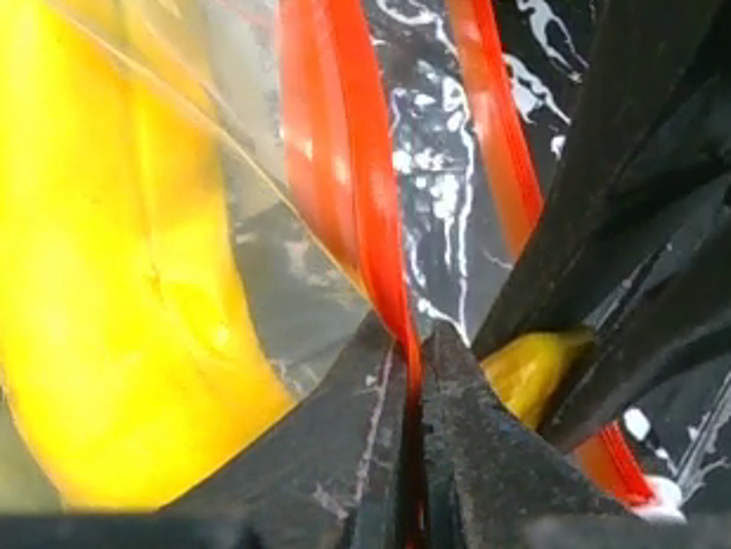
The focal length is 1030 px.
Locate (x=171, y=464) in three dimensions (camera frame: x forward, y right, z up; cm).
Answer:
(20.5, -3.7, -3.7)

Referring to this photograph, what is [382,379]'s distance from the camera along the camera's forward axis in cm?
11.4

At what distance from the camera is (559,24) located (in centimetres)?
49.1

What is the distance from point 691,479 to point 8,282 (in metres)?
0.326

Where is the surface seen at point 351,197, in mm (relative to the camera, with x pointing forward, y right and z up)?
(121, -1, 9)

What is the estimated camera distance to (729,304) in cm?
15.7

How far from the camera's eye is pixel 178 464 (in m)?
0.205

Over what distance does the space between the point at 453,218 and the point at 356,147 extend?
0.289 m

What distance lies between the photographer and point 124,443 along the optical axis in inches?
8.10

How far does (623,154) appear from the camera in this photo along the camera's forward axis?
6.30 inches

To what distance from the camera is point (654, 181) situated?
17.1 centimetres

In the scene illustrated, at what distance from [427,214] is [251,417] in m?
0.210

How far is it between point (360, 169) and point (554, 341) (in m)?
0.073

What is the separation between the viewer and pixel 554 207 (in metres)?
0.174

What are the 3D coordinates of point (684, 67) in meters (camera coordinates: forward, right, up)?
(0.146, 0.047, 0.030)

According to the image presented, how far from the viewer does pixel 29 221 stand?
0.217 meters
